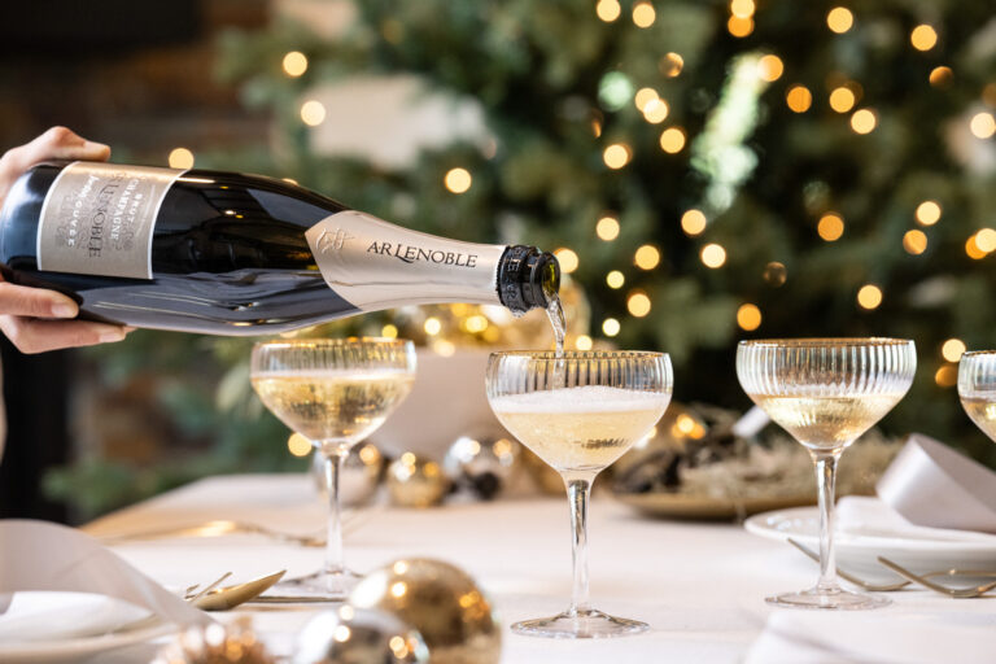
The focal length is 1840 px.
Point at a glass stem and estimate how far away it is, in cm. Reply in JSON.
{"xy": [826, 519], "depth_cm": 103.1}
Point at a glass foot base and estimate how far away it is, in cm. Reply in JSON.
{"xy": [580, 625], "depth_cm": 95.0}
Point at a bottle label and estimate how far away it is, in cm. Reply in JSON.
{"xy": [401, 265], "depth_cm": 111.3}
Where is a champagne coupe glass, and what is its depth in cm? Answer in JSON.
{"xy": [579, 442], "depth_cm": 99.7}
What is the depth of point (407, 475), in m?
1.51
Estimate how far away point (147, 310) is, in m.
1.18
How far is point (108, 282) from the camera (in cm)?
114.0
